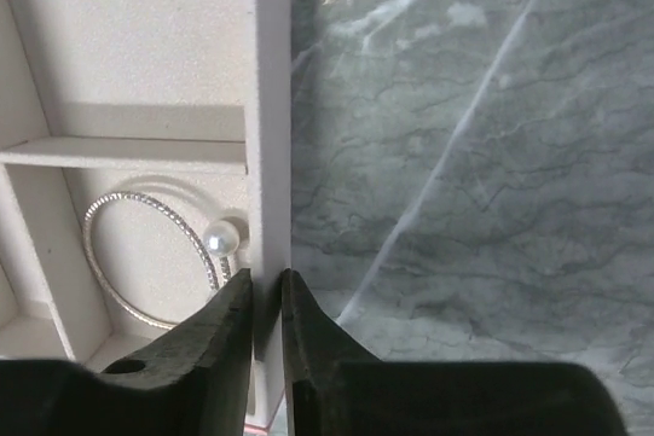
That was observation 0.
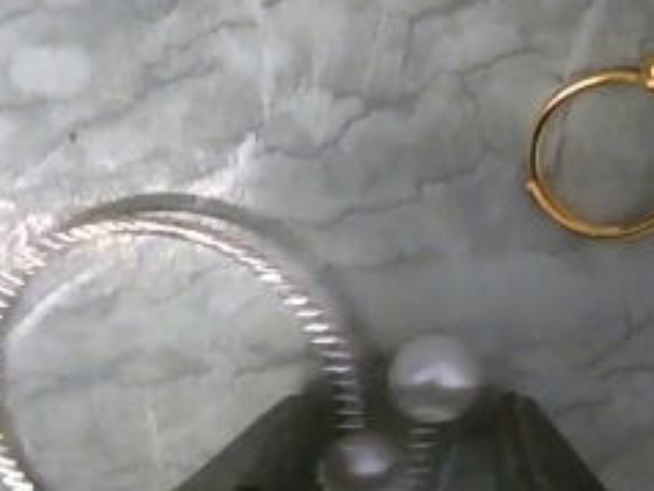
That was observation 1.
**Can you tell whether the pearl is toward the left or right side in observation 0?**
left

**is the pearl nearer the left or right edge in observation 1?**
right

